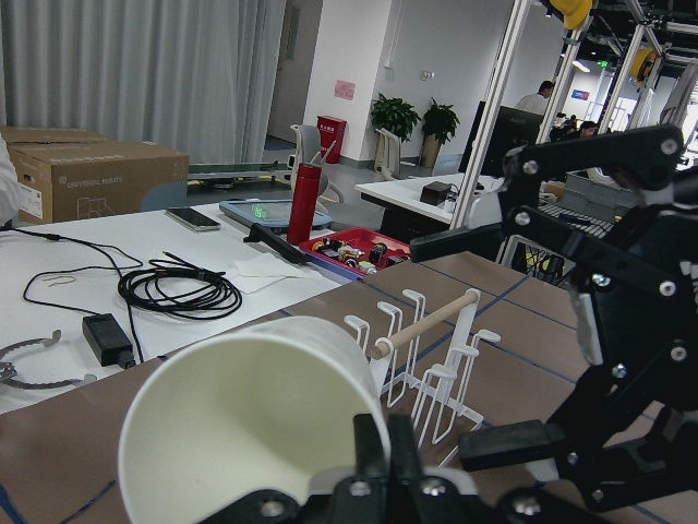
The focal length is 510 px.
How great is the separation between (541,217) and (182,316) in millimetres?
839

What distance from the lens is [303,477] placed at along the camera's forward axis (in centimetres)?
21.7

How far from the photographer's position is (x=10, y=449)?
0.49m

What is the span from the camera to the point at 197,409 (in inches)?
7.45

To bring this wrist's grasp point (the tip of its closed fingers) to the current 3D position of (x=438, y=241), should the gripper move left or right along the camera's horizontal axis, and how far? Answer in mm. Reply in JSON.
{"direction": "right", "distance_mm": 22}

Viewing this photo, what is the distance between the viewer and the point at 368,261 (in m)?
1.35

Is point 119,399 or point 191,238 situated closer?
point 119,399

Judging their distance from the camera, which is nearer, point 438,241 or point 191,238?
point 438,241

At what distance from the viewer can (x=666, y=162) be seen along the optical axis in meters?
0.19

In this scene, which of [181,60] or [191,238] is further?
[181,60]

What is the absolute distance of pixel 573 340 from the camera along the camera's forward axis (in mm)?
1011

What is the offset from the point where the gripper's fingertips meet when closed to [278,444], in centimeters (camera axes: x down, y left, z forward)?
(1.9, 4.3, 5.4)

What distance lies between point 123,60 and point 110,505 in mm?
3715

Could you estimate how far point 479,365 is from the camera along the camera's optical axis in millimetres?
841

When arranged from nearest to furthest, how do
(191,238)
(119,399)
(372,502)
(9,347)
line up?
(372,502) → (119,399) → (9,347) → (191,238)

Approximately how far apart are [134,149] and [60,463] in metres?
2.99

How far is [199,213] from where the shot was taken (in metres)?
1.45

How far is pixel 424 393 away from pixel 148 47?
3732 mm

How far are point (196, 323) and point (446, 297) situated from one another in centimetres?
51.2

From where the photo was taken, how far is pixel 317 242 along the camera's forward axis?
1342mm

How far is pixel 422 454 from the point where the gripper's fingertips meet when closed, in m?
0.49

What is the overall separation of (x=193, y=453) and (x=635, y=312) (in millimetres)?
174

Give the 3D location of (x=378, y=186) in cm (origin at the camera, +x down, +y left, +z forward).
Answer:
(-35.6, -12.4, 230.6)

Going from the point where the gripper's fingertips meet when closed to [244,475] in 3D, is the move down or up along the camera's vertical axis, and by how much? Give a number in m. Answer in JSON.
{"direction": "down", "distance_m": 0.026}

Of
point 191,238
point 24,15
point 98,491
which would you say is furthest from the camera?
point 24,15

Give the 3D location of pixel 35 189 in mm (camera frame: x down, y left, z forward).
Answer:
(-384, 1623, 2589)

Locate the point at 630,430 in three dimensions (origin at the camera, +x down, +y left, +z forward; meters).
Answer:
(0.089, -0.149, 0.270)
